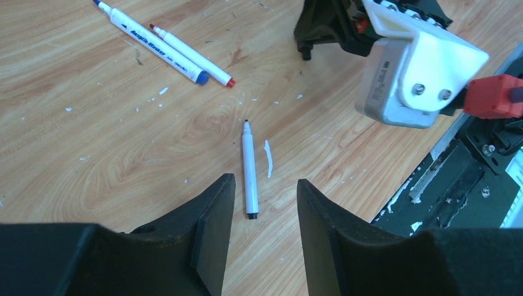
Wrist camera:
Straight-line range from the fingertips to the white pen located at <249, 168>: 3 inches.
Measured from the fingertips, the blue cap located at <202, 79> is 5 inches away.
